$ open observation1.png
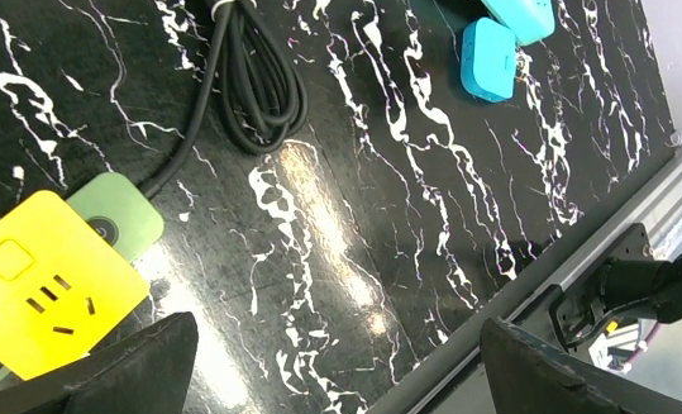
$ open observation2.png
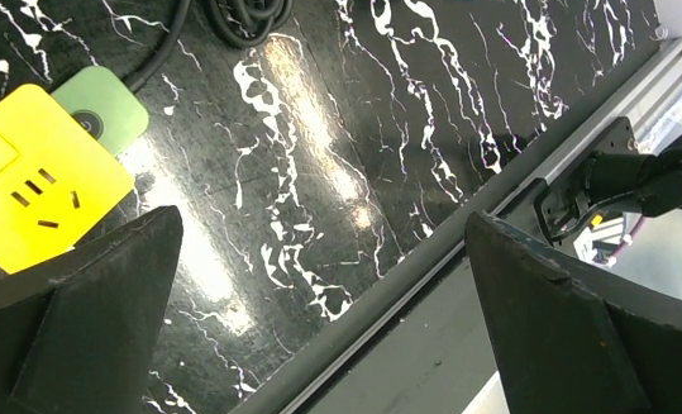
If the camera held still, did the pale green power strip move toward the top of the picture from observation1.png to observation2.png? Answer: yes
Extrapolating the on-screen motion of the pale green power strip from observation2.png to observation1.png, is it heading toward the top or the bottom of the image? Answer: the bottom
